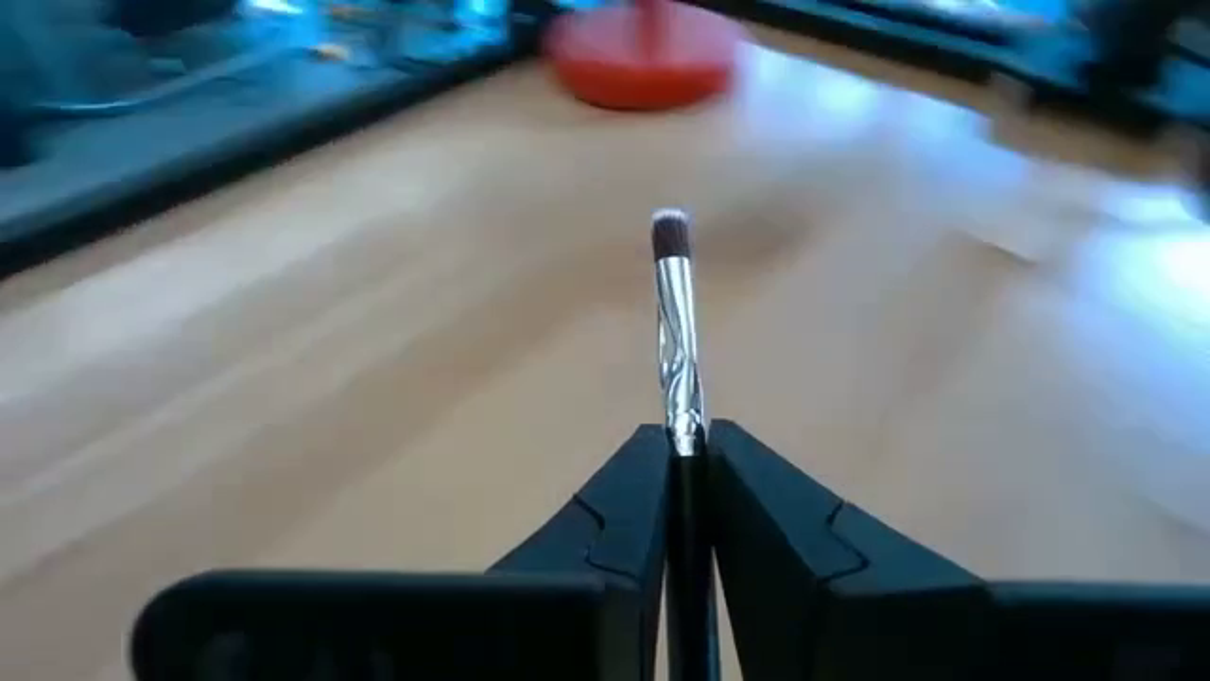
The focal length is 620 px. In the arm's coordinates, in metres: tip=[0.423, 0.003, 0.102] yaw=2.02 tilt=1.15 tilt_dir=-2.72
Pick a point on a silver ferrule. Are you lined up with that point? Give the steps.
Silver ferrule: at (687, 428)
Where the gripper would land if lowered straight down: (627, 665)
Gap right in the picture ≈ 0.002 m
Gap up in the picture ≈ -0.002 m
Picture right, in the arm's axes = (cos(yaw), sin(yaw)) = (cos(2.02), sin(2.02)) = (-0.434, 0.901)
Picture up, in the arm's axes = (-sin(yaw), cos(yaw)) = (-0.901, -0.434)
Move = gap right * picture right + gap up * picture up = 0.002 * (-0.434, 0.901) + (-0.002) * (-0.901, -0.434) = (0.001, 0.003) m
Goal = tip + move = (0.423, 0.003) + (0.001, 0.003) = (0.424, 0.006) m
Distance to move = sqrt(0.001^2 + 0.003^2) = 0.003 m
Lined up (within 0.02 m)? 0.003 < 0.02, so yes
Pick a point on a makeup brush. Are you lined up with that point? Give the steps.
Makeup brush: at (691, 560)
Where the gripper would land if lowered straight down: (627, 665)
Gap right in the picture ≈ 0.002 m
Gap up in the picture ≈ -0.022 m (as if seen from straight overhead; perspective puts the point's pixel above the landing spot)
Picture right, in the arm's axes = (cos(yaw), sin(yaw)) = (cos(2.02), sin(2.02)) = (-0.434, 0.901)
Picture up, in the arm's axes = (-sin(yaw), cos(yaw)) = (-0.901, -0.434)
Move = gap right * picture right + gap up * picture up = 0.002 * (-0.434, 0.901) + (-0.022) * (-0.901, -0.434) = (0.019, 0.011) m
Goal = tip + move = (0.423, 0.003) + (0.019, 0.011) = (0.442, 0.014) m
Distance to move = sqrt(0.019^2 + 0.011^2) = 0.022 m
Lined up (within 0.02 m)? 0.022 >= 0.02, so no
